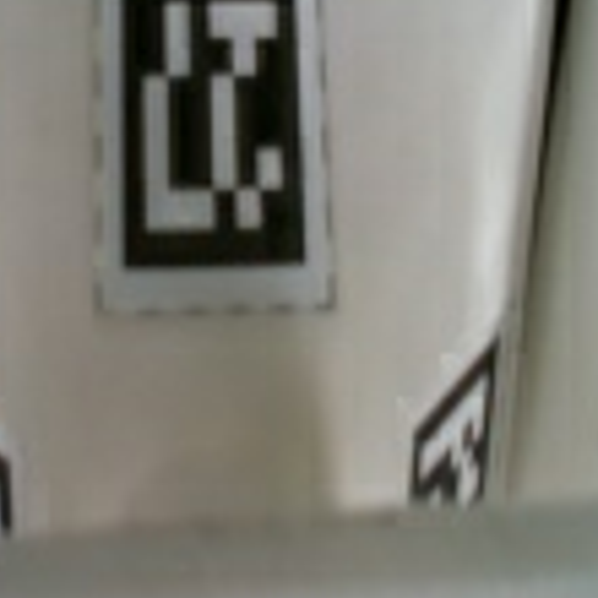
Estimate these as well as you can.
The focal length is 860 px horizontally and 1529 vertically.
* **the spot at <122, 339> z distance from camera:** 10.5 centimetres.
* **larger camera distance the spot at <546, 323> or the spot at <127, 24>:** The spot at <546, 323>.
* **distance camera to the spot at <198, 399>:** 10.7 centimetres.
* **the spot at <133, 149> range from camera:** 10.3 centimetres.
